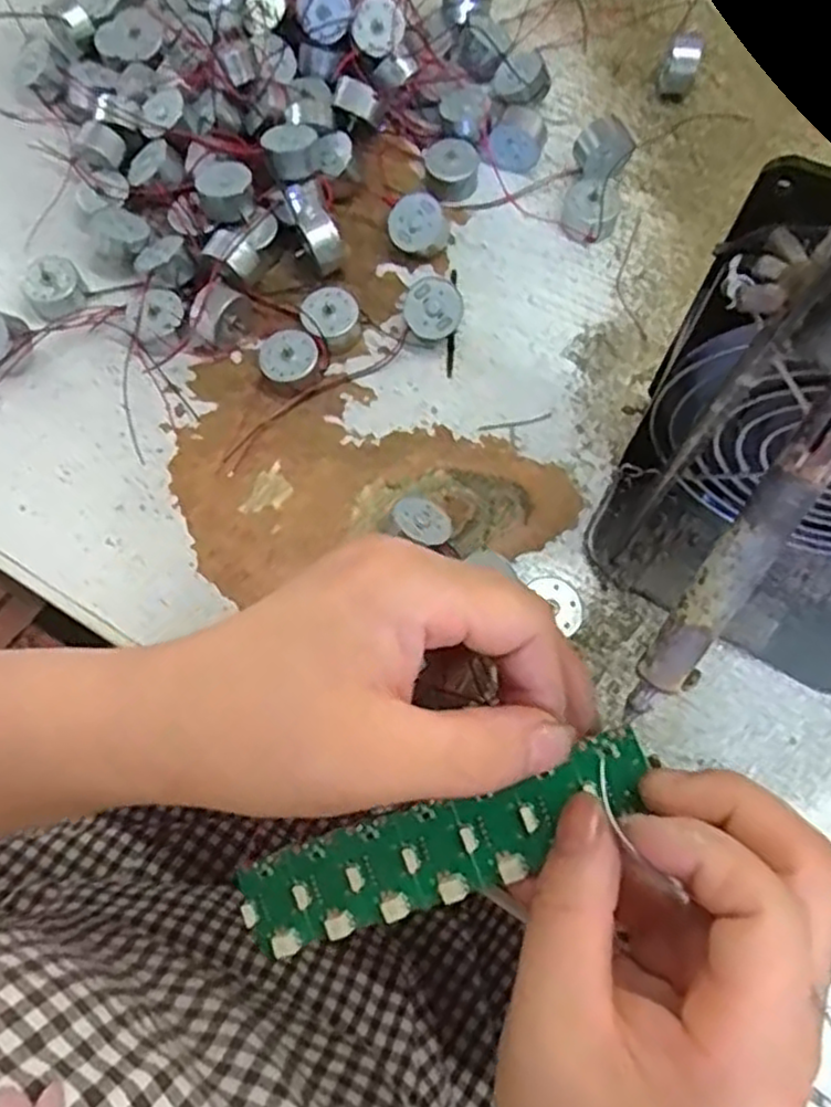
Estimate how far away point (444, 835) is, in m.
0.23
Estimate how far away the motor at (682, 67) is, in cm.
35.1
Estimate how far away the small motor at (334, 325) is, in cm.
31.9
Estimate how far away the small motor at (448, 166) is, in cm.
34.4
